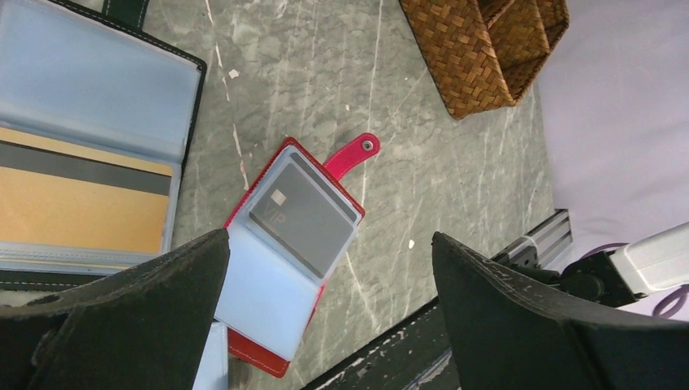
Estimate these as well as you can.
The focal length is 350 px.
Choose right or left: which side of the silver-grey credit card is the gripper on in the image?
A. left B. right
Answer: B
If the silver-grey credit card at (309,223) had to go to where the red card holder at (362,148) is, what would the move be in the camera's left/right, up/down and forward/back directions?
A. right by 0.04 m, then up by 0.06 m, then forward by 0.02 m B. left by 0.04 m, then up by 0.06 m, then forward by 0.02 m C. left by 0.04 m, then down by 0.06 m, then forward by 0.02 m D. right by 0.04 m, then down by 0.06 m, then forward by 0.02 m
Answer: A
